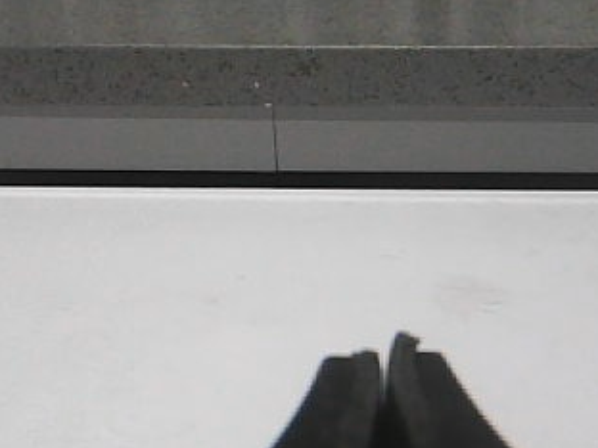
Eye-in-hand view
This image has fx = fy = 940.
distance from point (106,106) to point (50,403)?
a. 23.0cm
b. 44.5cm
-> a
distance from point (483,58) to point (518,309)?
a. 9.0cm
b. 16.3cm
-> b
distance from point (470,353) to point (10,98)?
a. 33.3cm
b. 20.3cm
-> a
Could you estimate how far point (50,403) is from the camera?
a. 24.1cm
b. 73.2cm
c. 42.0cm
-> c
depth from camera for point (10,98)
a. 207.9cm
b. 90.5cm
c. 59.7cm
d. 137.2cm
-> c
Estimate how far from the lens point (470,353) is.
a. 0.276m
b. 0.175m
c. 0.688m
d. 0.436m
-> d
